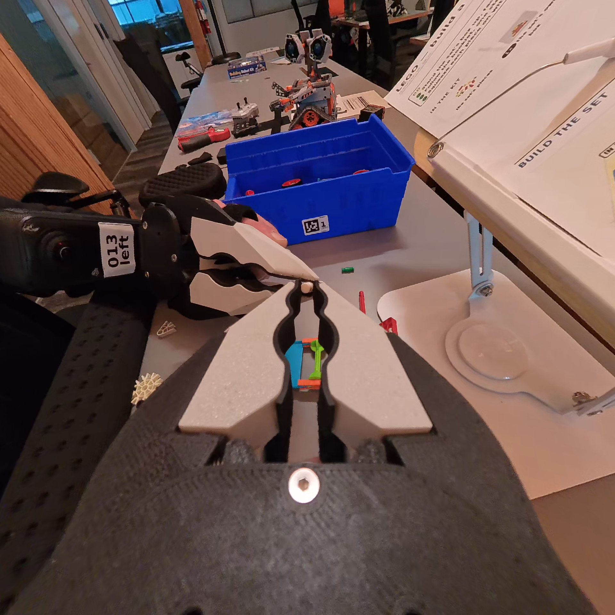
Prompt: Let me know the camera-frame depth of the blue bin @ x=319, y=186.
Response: about 346 mm

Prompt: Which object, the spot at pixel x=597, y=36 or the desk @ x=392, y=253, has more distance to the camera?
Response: the desk @ x=392, y=253

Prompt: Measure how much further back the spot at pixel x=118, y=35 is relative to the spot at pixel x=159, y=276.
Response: about 3820 mm

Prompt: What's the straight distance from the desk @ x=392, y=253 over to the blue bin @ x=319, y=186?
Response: about 144 mm

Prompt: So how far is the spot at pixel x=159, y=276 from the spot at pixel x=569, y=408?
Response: about 361 mm

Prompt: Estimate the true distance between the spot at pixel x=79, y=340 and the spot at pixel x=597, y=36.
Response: about 537 mm

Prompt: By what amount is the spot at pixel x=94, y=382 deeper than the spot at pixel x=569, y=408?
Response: about 73 mm

